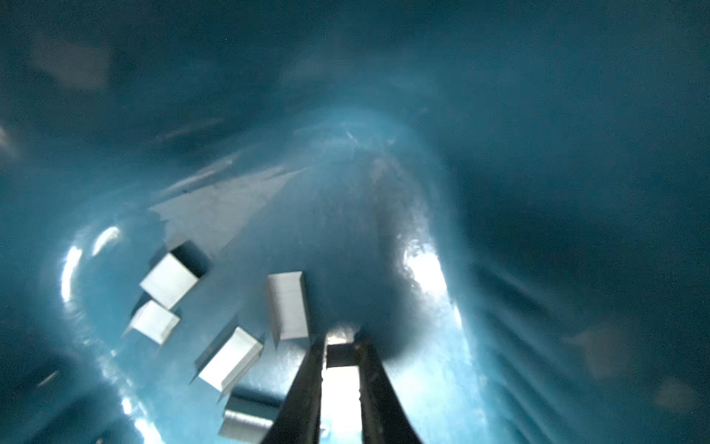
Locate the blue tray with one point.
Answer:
(538, 192)

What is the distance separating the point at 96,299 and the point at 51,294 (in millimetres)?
16

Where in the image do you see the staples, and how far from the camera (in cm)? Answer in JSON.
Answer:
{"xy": [287, 303], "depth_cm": 9.0}

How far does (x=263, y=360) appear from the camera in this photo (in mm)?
97

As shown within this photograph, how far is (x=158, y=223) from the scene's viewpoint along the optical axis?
8.5 centimetres

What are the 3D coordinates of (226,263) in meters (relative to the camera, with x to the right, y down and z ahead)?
(-0.041, 0.016, 0.089)

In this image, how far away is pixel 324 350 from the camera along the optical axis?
9.5 centimetres

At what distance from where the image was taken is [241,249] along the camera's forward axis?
8.8cm

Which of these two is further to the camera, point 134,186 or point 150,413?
point 150,413

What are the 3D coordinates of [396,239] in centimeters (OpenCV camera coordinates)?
(1.9, 0.8, 8.6)

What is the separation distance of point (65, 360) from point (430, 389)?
0.139 m

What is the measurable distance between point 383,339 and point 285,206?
0.194 ft

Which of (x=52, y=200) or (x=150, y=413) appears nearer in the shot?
(x=52, y=200)

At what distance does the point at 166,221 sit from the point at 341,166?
62 millimetres

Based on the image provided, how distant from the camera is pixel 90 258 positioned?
88 millimetres

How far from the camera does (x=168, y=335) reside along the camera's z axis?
0.093 meters

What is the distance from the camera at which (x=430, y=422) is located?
0.335 ft

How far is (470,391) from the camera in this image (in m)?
0.098
